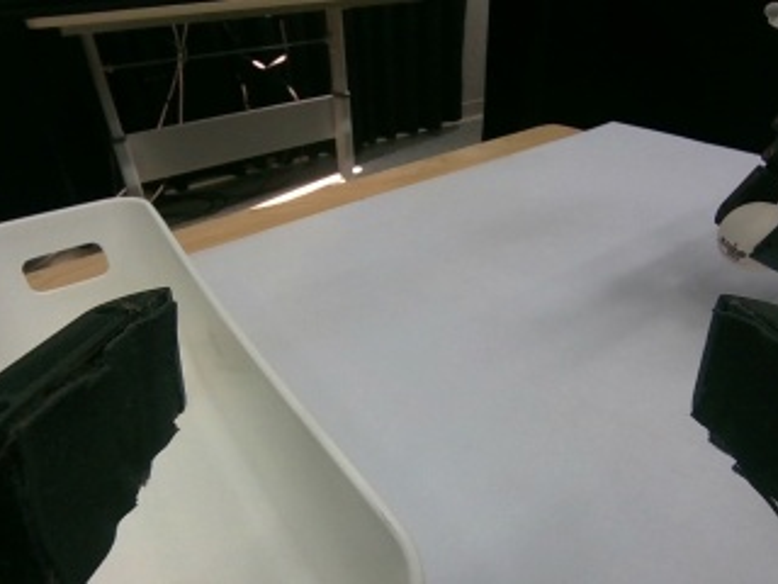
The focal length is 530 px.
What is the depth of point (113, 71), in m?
1.676
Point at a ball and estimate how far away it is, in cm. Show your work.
Location: (750, 227)
Endpoints: (737, 263), (758, 203)
Size in the image = √((758 - 737)² + (263 - 203)²) = 64 px
True size ≈ 3.5 cm
Depth = focal length · true size / size in the image = 530 · 3.5 / 64 = 29.0 cm
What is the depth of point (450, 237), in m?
0.445
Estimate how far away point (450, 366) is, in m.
0.310
